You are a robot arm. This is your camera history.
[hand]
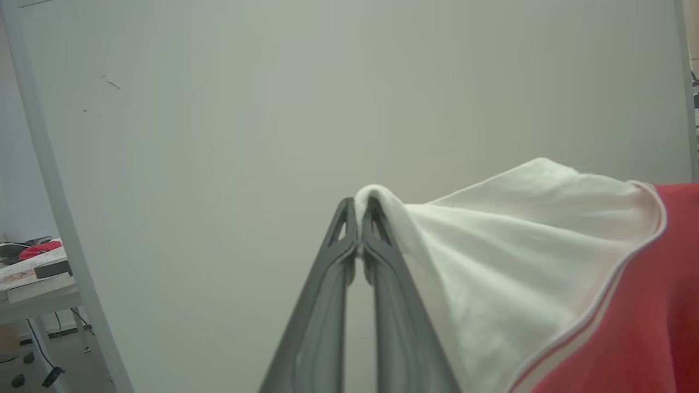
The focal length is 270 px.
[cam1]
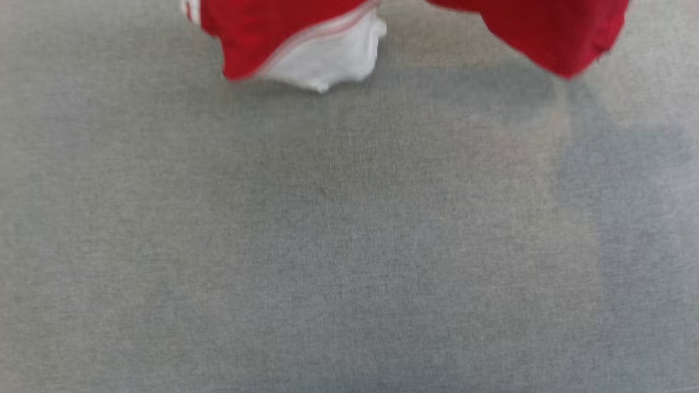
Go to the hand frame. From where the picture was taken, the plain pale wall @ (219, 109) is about 39.0 cm away.
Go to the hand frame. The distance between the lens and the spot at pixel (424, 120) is 43.6 cm.
